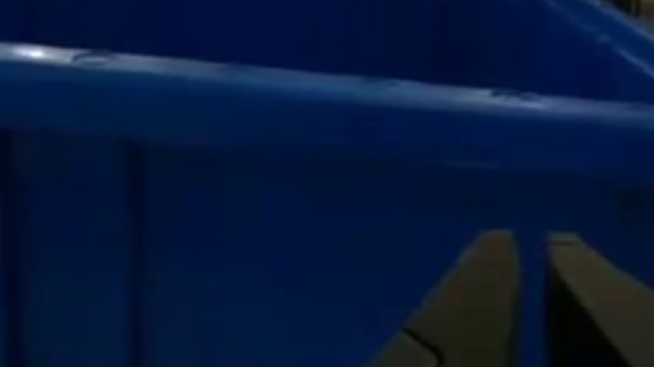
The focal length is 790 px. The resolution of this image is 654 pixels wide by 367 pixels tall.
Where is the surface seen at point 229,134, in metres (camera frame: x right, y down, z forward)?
(-0.021, -0.011, 0.181)

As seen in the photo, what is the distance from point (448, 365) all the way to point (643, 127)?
124 millimetres

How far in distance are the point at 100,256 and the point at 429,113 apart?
0.092 m

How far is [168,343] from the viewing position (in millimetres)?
219

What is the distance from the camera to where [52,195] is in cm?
20.5

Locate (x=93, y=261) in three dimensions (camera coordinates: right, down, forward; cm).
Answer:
(-5.7, 1.9, 21.2)

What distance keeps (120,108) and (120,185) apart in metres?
0.026

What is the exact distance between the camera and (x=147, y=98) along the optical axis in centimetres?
18.1

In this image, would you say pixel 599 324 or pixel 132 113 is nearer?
pixel 599 324

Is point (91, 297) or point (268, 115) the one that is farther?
point (91, 297)

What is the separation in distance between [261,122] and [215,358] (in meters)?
0.073

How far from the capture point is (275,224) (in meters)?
0.201

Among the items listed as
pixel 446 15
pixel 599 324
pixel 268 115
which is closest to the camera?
pixel 599 324

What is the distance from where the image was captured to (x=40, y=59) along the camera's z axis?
7.21 inches

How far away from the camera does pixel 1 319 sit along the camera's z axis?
222 millimetres

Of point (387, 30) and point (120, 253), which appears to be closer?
point (120, 253)

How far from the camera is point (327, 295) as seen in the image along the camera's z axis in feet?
0.681

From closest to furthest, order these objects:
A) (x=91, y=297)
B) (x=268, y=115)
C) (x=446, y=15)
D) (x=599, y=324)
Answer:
1. (x=599, y=324)
2. (x=268, y=115)
3. (x=91, y=297)
4. (x=446, y=15)

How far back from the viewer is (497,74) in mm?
512

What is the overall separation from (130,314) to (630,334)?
6.50 inches

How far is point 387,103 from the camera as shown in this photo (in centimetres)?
17.6

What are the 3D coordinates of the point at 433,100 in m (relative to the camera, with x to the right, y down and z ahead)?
(0.024, -0.019, 0.176)

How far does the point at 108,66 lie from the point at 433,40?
38.1 centimetres
